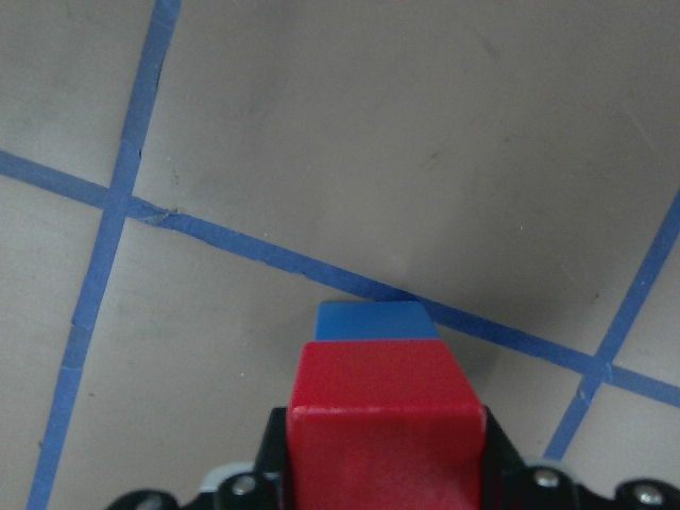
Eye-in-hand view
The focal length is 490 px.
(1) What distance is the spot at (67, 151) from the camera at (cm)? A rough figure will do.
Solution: 21
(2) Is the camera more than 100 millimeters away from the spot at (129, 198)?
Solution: yep
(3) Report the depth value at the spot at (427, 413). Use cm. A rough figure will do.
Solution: 13
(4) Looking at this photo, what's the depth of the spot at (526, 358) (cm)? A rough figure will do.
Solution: 23
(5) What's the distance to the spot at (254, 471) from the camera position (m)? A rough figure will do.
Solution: 0.12
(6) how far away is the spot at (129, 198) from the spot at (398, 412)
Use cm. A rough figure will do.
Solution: 15
